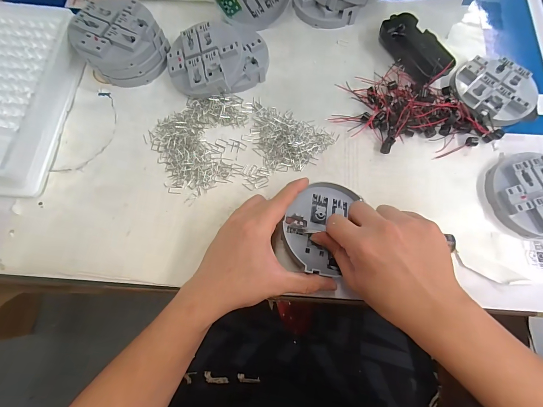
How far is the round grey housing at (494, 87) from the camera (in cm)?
37.3
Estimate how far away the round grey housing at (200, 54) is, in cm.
37.4
